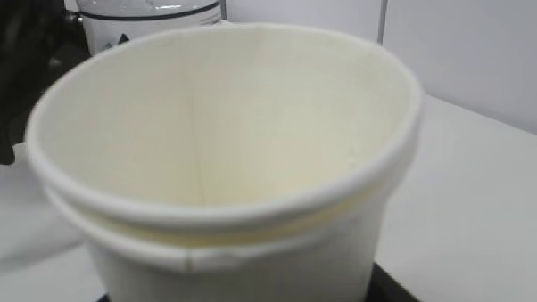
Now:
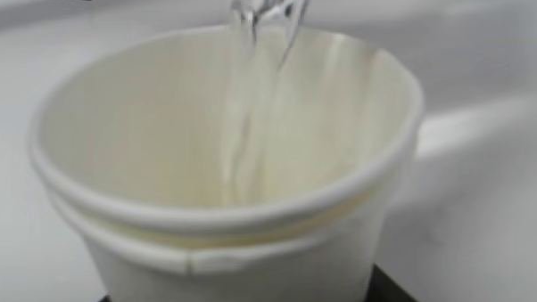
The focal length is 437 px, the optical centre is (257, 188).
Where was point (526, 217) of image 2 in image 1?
hidden
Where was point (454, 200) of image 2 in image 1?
hidden
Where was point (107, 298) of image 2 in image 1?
on the gripper
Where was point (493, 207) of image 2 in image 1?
hidden
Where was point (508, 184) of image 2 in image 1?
hidden
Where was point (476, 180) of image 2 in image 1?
hidden
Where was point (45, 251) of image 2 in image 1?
out of view
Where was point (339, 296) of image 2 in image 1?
on the gripper
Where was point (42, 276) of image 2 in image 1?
out of view
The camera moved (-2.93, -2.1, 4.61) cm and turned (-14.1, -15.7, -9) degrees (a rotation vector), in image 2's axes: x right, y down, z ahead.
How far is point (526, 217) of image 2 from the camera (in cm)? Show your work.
In image 1: hidden, so can't triangulate
Depth ~ 18.6 cm
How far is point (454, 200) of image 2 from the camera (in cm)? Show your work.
In image 1: hidden, so can't triangulate
Depth ~ 19.7 cm
